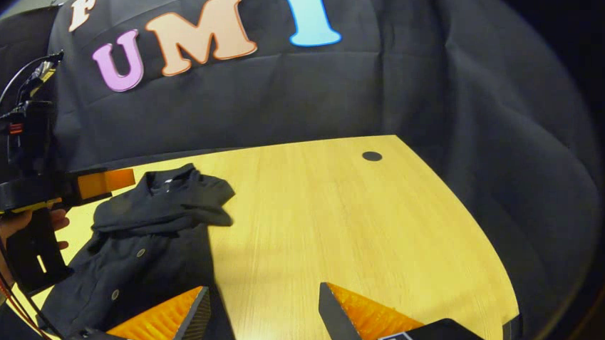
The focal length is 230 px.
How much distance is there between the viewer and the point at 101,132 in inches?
30.50

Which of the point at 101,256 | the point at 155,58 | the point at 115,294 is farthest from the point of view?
the point at 155,58

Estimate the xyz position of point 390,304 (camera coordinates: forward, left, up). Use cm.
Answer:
(25.0, -12.8, -19.0)

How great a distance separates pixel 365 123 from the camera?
0.796 metres

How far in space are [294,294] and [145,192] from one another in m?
0.483

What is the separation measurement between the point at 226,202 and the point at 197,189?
0.225 feet

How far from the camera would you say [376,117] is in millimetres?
784

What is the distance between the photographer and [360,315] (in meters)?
0.095

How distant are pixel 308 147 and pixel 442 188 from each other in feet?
1.318

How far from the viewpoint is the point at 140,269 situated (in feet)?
0.929

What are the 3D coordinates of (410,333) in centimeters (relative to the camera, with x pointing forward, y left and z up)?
(6.8, -5.1, -7.1)

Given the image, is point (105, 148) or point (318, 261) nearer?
point (318, 261)

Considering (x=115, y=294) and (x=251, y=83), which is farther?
(x=251, y=83)

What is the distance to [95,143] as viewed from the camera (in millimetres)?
791

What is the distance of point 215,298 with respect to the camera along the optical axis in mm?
262

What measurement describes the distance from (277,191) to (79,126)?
3.483 feet

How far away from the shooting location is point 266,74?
738 millimetres

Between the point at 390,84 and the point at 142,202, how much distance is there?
835 mm

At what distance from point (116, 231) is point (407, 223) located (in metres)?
0.566

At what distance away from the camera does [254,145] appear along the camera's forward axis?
0.861 meters

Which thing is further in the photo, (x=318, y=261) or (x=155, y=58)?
(x=155, y=58)

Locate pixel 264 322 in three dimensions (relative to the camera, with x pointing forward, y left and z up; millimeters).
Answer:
(232, 38, -213)

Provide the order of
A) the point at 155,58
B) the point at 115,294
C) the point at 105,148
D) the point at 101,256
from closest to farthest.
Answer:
the point at 115,294, the point at 101,256, the point at 155,58, the point at 105,148
